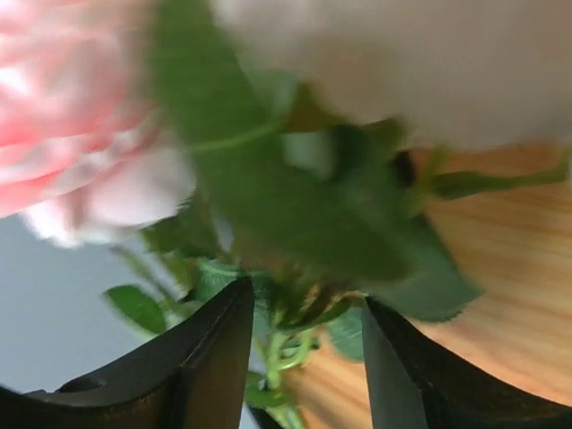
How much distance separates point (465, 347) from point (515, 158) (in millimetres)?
65

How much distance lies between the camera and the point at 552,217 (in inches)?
3.87

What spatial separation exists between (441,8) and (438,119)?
0.055 feet

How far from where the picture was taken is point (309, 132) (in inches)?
3.68

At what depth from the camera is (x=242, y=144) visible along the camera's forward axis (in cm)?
9.3

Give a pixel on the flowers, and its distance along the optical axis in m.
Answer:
[6,105], 0.089 m

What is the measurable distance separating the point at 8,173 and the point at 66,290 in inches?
4.29

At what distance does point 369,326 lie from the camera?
12.3 centimetres

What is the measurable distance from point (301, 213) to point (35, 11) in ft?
0.193

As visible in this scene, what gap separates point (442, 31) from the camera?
7.1cm

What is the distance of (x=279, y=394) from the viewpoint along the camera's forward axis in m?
0.225

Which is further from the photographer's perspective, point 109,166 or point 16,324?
point 16,324

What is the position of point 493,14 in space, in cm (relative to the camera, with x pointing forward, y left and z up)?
(6.7, -2.8, 2.7)

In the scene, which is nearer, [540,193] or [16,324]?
[540,193]

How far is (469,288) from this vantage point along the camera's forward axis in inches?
4.82

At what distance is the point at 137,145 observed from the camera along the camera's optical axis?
0.095 meters

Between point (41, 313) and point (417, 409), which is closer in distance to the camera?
point (417, 409)

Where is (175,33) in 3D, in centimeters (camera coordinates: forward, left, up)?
(8.6, 1.9, 3.1)
